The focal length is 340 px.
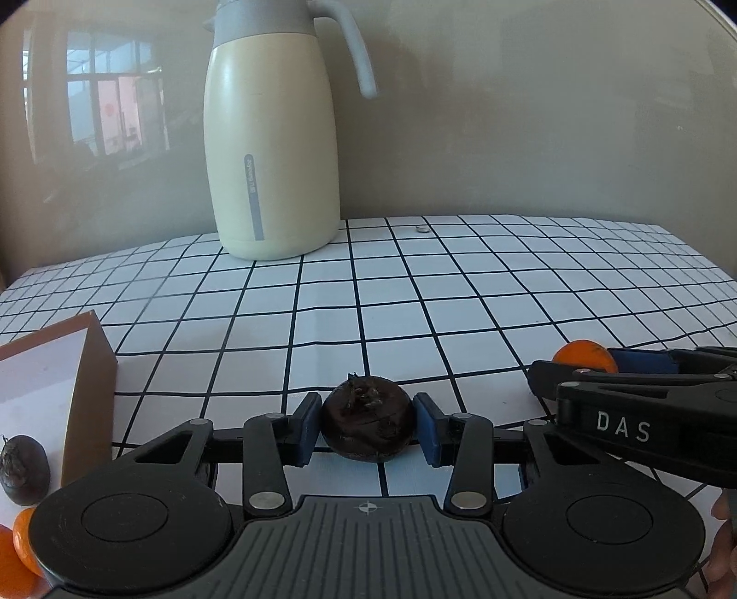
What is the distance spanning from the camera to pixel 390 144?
37.8cm

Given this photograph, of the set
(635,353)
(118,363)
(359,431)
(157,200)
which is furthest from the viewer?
(157,200)

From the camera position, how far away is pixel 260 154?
0.849 ft

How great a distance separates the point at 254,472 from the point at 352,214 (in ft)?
1.273

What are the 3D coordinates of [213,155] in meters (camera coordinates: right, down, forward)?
(-0.143, -0.149, 0.268)

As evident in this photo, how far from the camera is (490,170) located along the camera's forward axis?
40.5cm

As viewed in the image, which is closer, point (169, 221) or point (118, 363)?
point (118, 363)

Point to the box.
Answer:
[51, 392]

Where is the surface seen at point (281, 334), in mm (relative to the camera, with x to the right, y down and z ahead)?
(-59, 11, 228)

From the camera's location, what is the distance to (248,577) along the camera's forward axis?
0.131 ft

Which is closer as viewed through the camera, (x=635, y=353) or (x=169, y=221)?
(x=635, y=353)

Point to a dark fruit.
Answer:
(23, 470)

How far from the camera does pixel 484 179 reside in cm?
41.2

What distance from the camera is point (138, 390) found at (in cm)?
18.1

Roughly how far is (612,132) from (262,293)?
54.2 cm

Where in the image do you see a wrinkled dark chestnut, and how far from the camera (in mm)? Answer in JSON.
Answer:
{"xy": [366, 424], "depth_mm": 125}

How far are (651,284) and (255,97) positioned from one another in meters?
0.430

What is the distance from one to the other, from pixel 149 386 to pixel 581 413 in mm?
227

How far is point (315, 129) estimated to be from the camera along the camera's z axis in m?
0.275

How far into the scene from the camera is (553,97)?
34.8 centimetres
